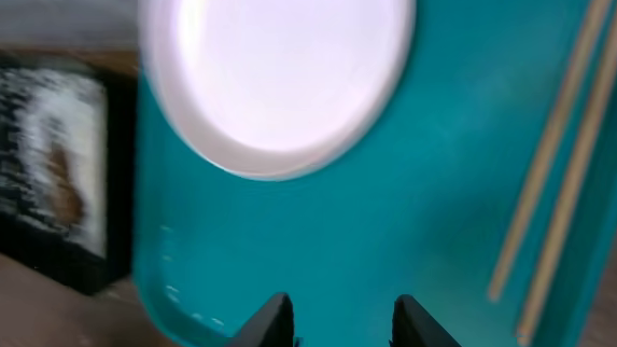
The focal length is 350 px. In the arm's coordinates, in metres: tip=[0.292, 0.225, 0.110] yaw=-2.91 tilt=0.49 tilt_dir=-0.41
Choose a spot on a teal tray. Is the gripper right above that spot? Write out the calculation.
Teal tray: at (355, 240)
Where the gripper would land: (421, 220)
Gap right in the picture ≈ -0.040 m
Gap up in the picture ≈ -0.017 m
Picture right, in the arm's axes = (cos(yaw), sin(yaw)) = (cos(-2.91), sin(-2.91)) = (-0.973, -0.230)
Picture up, in the arm's axes = (-sin(yaw), cos(yaw)) = (0.230, -0.973)
Move = gap right · picture right + gap up · picture up = -0.040 · (-0.973, -0.230) + (-0.017) · (0.230, -0.973) = (0.035, 0.026) m
Goal = tip + move = (0.292, 0.225) + (0.035, 0.026) = (0.327, 0.251) m
Length of the move = √(0.035² + 0.026²) = 0.044 m
Lined up (within 0.02 m)? 0.044 ≥ 0.02, so no
